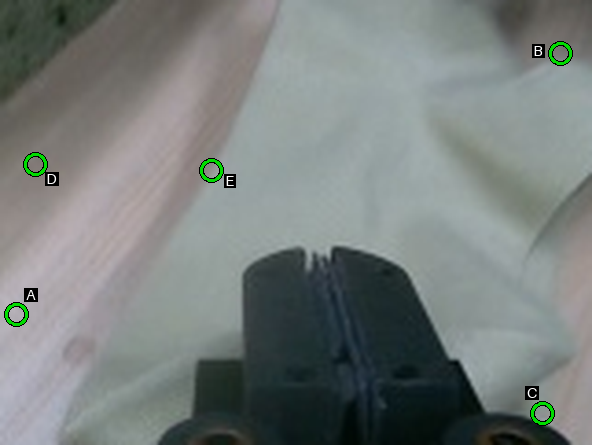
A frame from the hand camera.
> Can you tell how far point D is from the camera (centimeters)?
about 17.2 centimetres
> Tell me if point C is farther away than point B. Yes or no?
no
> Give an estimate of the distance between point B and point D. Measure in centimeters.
about 16.7 centimetres
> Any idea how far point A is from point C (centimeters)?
about 10.9 centimetres
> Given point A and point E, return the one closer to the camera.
point A
